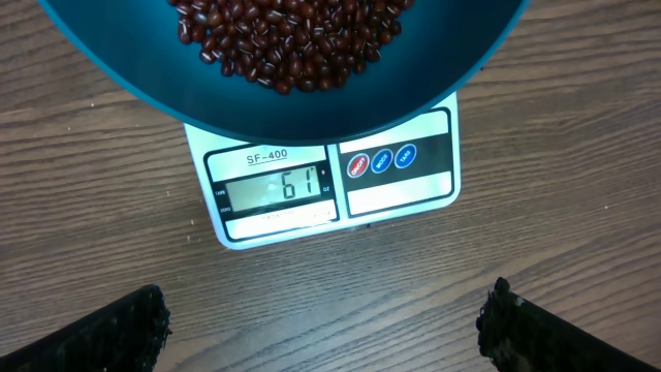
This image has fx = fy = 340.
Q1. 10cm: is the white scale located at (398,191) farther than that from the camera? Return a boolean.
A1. True

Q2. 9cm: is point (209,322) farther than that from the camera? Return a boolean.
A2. True

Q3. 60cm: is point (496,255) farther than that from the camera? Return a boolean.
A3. False

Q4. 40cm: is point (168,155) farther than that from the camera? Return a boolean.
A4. False

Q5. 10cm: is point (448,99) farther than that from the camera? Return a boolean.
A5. True

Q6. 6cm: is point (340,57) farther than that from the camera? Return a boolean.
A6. True

